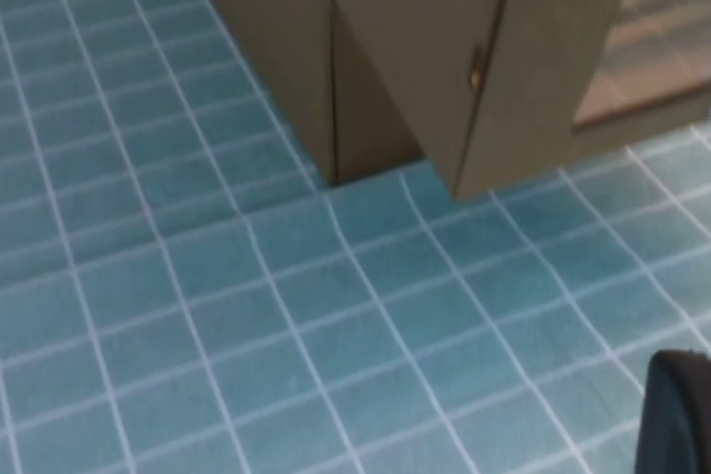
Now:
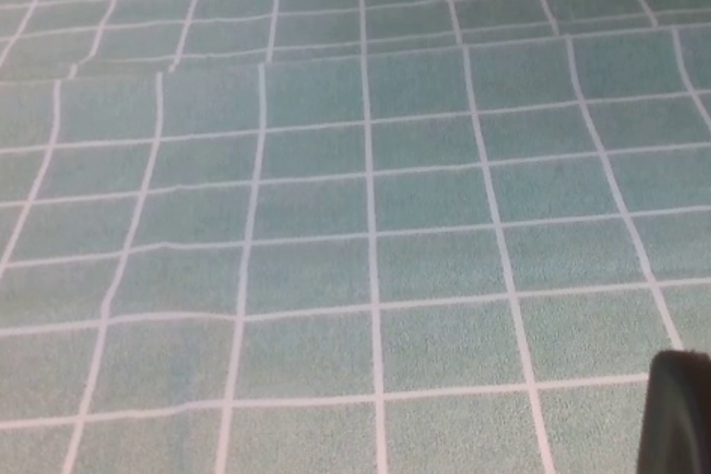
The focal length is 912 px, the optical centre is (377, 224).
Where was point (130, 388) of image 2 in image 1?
out of view
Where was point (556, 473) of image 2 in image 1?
out of view
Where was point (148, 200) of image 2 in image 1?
out of view
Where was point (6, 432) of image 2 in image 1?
out of view
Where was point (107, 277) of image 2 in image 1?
out of view
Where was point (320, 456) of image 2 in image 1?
out of view
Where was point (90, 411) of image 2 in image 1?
out of view
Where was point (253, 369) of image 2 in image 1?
out of view
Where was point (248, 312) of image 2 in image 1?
out of view
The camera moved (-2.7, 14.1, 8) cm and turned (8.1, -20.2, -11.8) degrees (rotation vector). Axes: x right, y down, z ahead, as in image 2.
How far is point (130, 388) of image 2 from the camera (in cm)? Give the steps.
Match in image 1: out of view, so can't triangulate
Depth ≈ 26.6 cm
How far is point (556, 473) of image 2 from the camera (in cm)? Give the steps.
Match in image 1: out of view, so can't triangulate
Depth ≈ 22.9 cm
